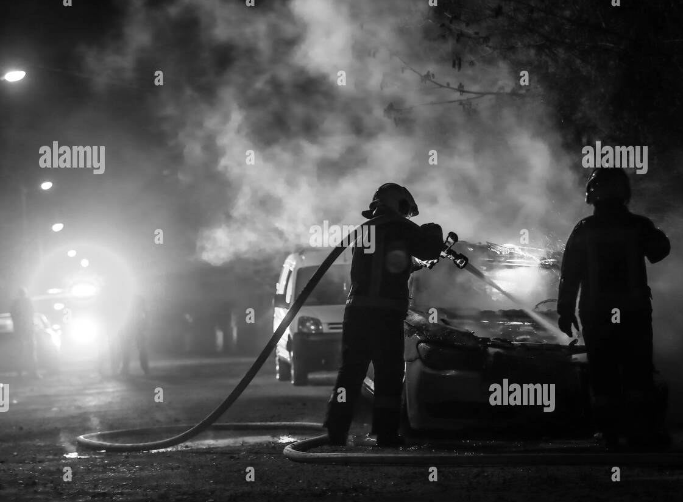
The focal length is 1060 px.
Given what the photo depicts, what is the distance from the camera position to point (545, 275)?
977 centimetres

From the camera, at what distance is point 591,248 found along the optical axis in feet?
24.6

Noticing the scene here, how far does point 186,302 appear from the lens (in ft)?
204

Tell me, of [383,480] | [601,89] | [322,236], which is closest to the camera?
[383,480]

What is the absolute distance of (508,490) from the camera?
5.92m

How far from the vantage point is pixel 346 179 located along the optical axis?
1717cm

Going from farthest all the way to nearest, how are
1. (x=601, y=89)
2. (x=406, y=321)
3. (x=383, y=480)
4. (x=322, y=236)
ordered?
1. (x=322, y=236)
2. (x=601, y=89)
3. (x=406, y=321)
4. (x=383, y=480)

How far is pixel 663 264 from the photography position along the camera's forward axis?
12.4 m

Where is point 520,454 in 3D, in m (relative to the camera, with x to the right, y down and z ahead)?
(1.13, 1.28, 6.70)

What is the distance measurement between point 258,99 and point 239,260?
637 cm

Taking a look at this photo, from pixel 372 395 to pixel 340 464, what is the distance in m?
3.57

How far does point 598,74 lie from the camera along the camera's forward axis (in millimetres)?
14602

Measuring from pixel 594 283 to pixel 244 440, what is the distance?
358cm

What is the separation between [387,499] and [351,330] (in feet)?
7.69

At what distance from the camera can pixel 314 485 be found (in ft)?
20.7

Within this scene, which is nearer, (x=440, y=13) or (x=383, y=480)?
(x=383, y=480)

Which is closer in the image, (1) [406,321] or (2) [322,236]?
(1) [406,321]

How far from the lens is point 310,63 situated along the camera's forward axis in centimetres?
1629

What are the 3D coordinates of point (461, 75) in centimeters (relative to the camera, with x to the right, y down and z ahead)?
(177, -259, 1569)

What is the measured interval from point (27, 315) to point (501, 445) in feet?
53.6

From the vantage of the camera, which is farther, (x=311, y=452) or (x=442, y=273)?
(x=442, y=273)

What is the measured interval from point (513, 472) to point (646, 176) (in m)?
9.12

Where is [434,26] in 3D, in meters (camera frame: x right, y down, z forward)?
(1.35, -3.25, 15.44)
